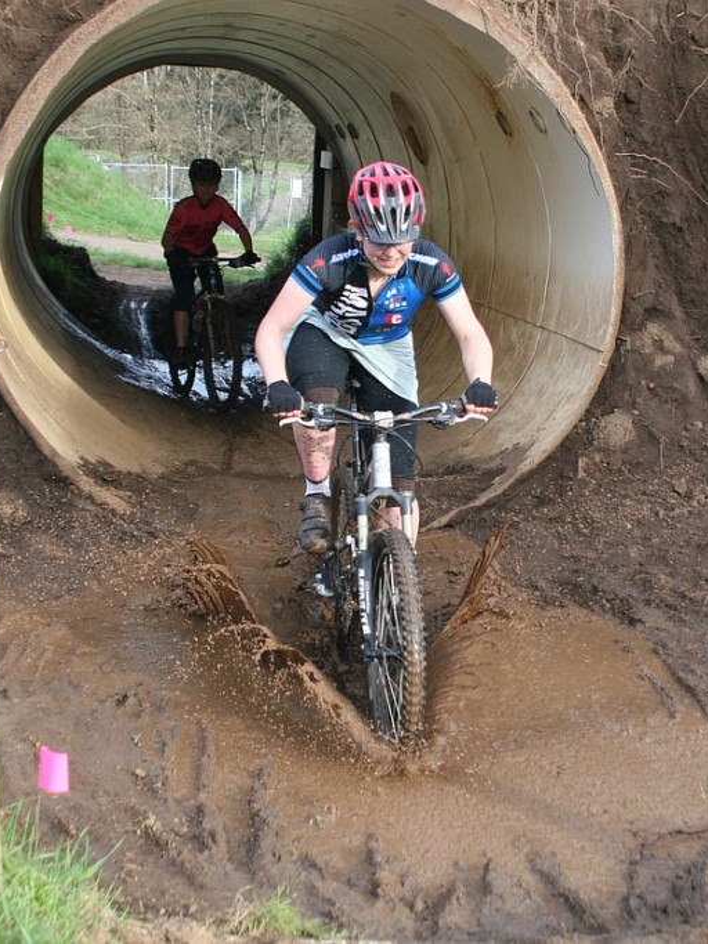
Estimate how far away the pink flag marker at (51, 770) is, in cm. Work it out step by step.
Edges: (50, 748), (50, 795)
True span parallel to the image plane ≈ 11.3 cm
Span in pixels = 795 − 748 = 47 px
Focal length ≈ 1270 px
Distance from the camera = focal length × true span ÷ span in pixels = 1270 × 11.3 ÷ 47 = 305.3 cm
